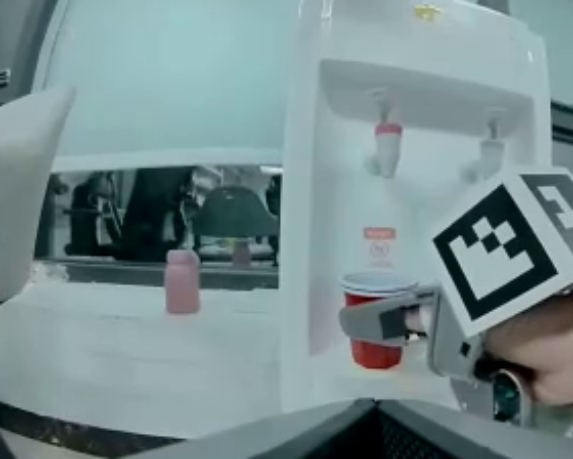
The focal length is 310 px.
Q1. Tell me if the cup at pixel (x=375, y=357) is farther away than the dispenser at pixel (x=416, y=185). Return JSON.
A1. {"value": false}

Q2. What's the depth to the spot at (x=250, y=185) (cm)? Return JSON.
A2. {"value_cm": 104.2}

Q3. I want the depth gap: how far behind the spot at (x=391, y=15) is the spot at (x=260, y=304) (cm)? Return JSON.
A3. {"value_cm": 58.8}

